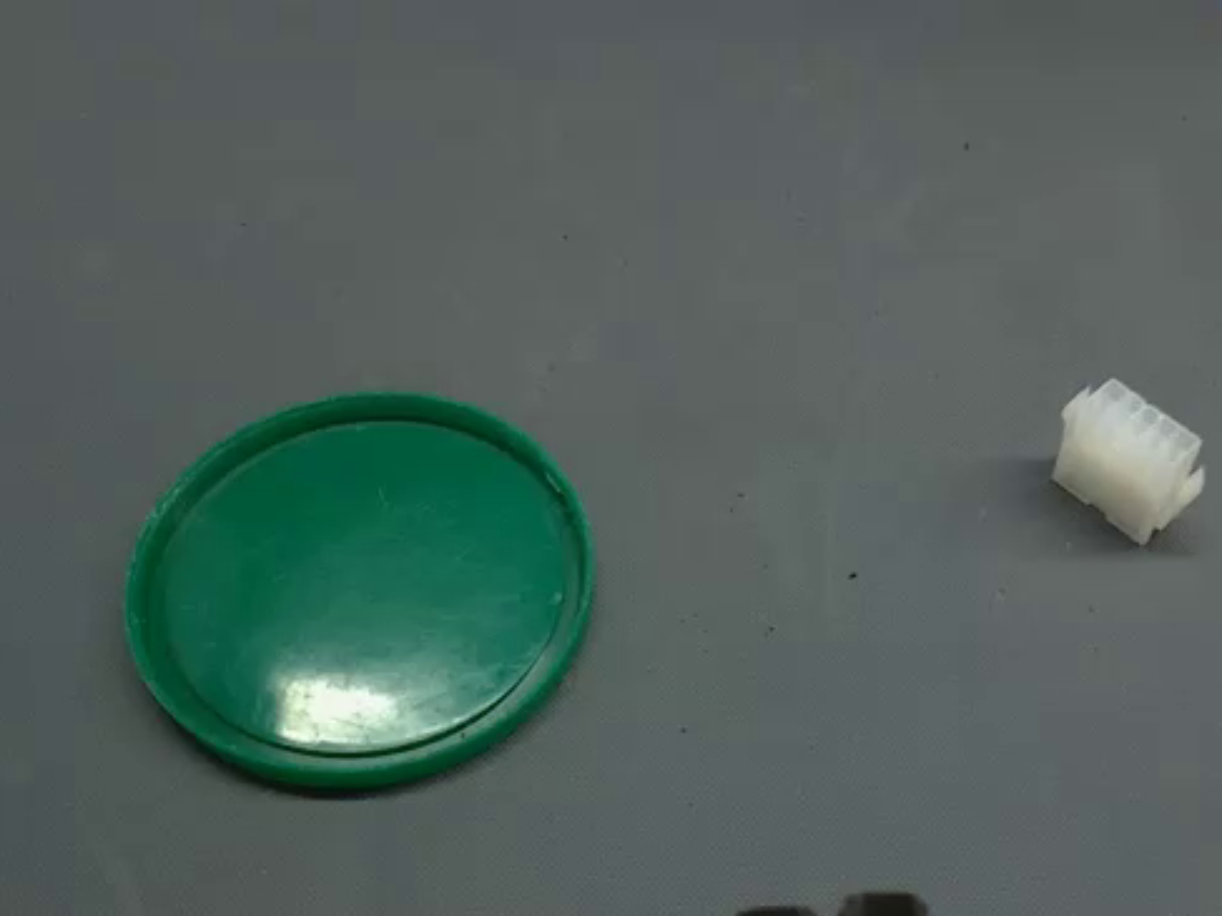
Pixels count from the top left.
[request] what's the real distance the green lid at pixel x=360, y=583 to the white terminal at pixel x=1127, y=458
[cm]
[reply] 15.0 cm
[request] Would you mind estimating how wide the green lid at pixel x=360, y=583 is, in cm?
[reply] 8.5 cm
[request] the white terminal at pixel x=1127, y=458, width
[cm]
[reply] 2.9 cm
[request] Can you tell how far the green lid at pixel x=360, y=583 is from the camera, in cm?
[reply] 29.2 cm
